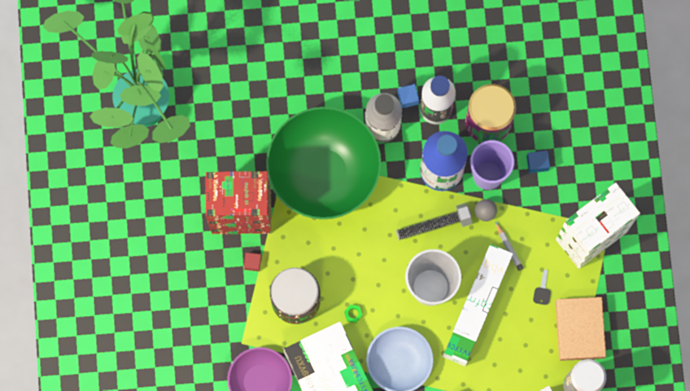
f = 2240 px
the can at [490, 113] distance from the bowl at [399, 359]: 1.3 feet
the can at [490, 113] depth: 11.4 feet
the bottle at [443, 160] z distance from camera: 11.2 feet
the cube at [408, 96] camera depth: 11.7 feet
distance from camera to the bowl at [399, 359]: 11.5 feet
